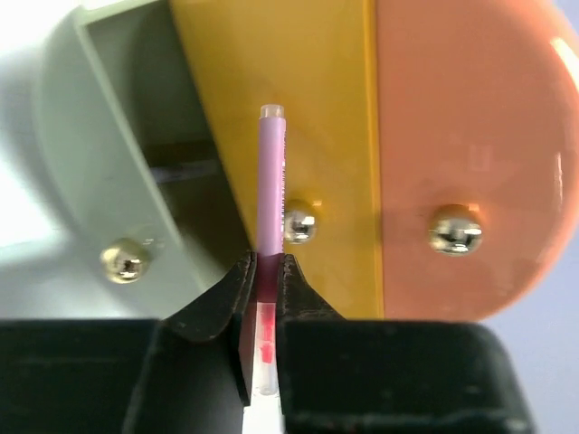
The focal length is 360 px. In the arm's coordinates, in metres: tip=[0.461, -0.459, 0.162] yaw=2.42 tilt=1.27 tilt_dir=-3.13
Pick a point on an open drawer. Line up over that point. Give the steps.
Open drawer: at (100, 136)
Going straight down, the gripper lands at: (148, 244)
Error right in the picture ≈ -0.026 m
Error up in the picture ≈ 0.052 m
Picture right, in the arm's axes = (cos(yaw), sin(yaw)) = (cos(2.42), sin(2.42)) = (-0.751, 0.661)
Picture up, in the arm's axes = (-sin(yaw), cos(yaw)) = (-0.661, -0.751)
Move = error right × picture right + error up × picture up = -0.026 × (-0.751, 0.661) + 0.052 × (-0.661, -0.751) = (-0.015, -0.056) m
Goal = tip + move = (0.461, -0.459) + (-0.015, -0.056) = (0.446, -0.515) m
Length of the move = √((-0.015)² + (-0.056)²) = 0.058 m
Lined up before the move (within 0.02 m)? 0.058 ≥ 0.02, so no
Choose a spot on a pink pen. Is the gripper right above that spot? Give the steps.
Pink pen: at (270, 181)
Going straight down, the gripper lands at: (148, 244)
Error right in the picture ≈ -0.015 m (measured parallel to the ground, though from here the point appears right of the landing spot)
Error up in the picture ≈ 0.035 m
Picture right, in the arm's axes = (cos(yaw), sin(yaw)) = (cos(2.42), sin(2.42)) = (-0.751, 0.661)
Picture up, in the arm's axes = (-sin(yaw), cos(yaw)) = (-0.661, -0.751)
Move = error right × picture right + error up × picture up = -0.015 × (-0.751, 0.661) + 0.035 × (-0.661, -0.751) = (-0.012, -0.036) m
Goal = tip + move = (0.461, -0.459) + (-0.012, -0.036) = (0.449, -0.495) m
Length of the move = √((-0.012)² + (-0.036)²) = 0.038 m
Lined up (within 0.02 m)? 0.038 ≥ 0.02, so no
